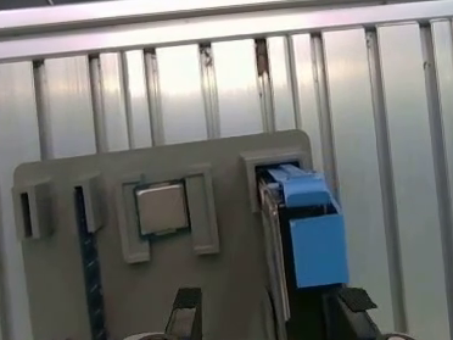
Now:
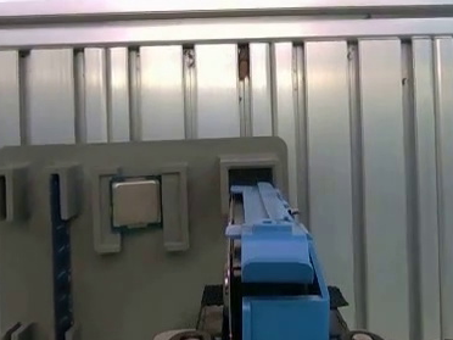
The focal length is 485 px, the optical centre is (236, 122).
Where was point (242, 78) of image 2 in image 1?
[261, 73]
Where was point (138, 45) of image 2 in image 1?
[153, 47]
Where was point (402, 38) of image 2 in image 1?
[420, 22]
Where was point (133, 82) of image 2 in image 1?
[151, 85]
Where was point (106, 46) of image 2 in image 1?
[121, 50]
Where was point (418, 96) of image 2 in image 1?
[440, 80]
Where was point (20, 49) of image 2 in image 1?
[33, 59]
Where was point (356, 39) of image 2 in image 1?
[374, 26]
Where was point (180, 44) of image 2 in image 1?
[197, 43]
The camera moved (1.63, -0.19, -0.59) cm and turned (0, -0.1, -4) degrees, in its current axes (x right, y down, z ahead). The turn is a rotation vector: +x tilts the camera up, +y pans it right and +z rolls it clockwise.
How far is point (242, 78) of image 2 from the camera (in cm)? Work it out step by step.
Match in image 1: (261, 73)
Lens distortion: small
With the camera's turn undone = (261, 73) rotated by (0, 0.1, 4) degrees = (265, 75)
Shift in x = 265 − 242 = 23 px
Pixels from centre = 265 − 236 = 29 px
Depth = (focal length × move right − pixels from centre × move ahead) ÷ shift = (485 × 1.63 − 29 × (-0.59)) ÷ 23 = (790.55 − (-17.11)) ÷ 23 = 807.66 ÷ 23 = 35.1 cm
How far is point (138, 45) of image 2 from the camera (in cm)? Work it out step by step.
Match in image 1: (153, 47)
Lens distortion: small
With the camera's turn undone = (153, 47) rotated by (0, 0.1, 4) degrees = (159, 41)
Shift in x = 159 − 138 = 21 px
Pixels from centre = 159 − 236 = -77 px
Depth = (focal length × move right − pixels from centre × move ahead) ÷ shift = (485 × 1.63 − (-77) × (-0.59)) ÷ 21 = (790.55 − 45.43) ÷ 21 = 745.12 ÷ 21 = 35.5 cm
